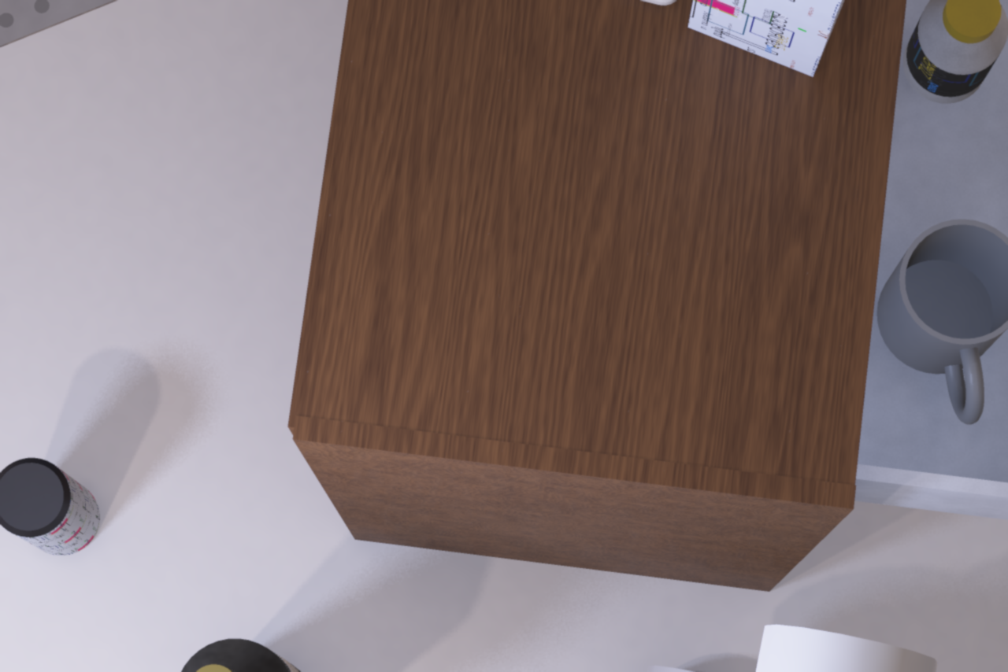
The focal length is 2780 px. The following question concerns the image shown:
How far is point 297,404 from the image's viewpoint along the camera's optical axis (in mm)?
1452

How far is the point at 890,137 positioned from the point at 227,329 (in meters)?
0.658

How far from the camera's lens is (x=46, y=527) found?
182.8 centimetres

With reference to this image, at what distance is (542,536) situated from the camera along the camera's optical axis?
69.75 inches

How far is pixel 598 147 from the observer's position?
4.836 ft

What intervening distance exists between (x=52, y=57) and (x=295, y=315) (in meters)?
0.262

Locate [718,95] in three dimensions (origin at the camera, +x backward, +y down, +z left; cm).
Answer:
(-147.8, -12.8, -11.4)

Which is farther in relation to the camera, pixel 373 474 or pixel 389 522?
pixel 389 522

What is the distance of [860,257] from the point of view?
1462 millimetres

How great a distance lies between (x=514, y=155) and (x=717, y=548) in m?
0.350

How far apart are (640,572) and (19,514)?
0.428 metres

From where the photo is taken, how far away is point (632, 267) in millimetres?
1463

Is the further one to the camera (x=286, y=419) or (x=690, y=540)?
(x=286, y=419)

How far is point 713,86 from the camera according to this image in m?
1.479

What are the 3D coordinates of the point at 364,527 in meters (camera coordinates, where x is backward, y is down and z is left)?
(-1.864, 0.128, 0.094)

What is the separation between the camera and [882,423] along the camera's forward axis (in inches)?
61.86

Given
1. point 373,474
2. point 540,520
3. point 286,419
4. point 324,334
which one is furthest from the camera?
point 286,419
